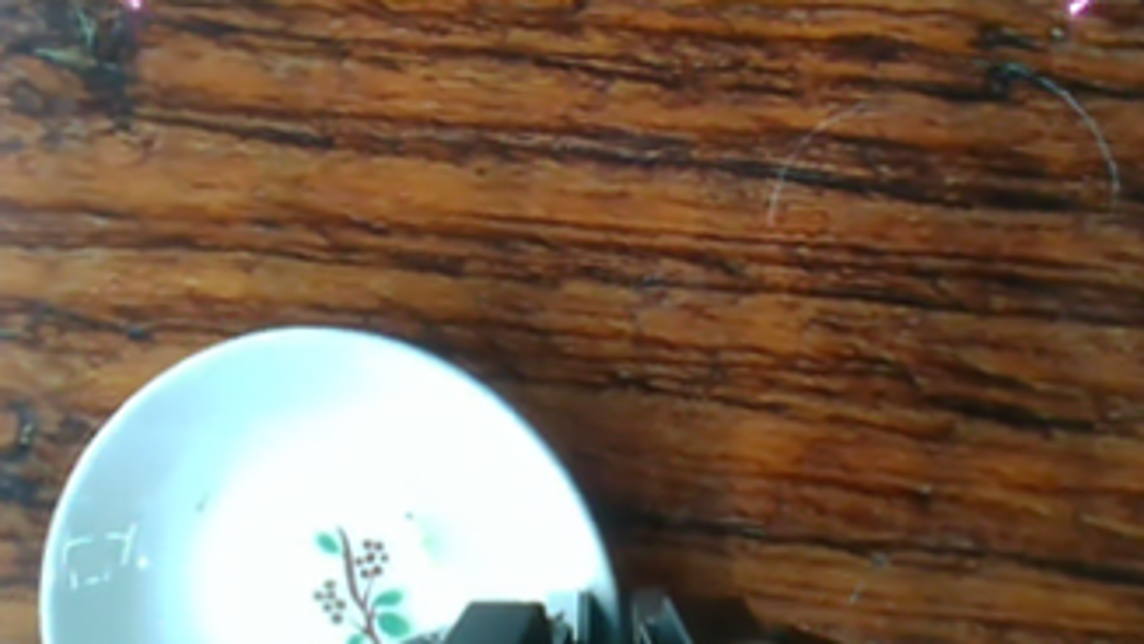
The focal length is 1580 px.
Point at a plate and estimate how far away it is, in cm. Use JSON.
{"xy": [320, 495], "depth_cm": 25.8}
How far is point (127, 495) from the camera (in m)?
0.26
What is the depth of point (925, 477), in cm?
26.7
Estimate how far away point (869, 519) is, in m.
0.27
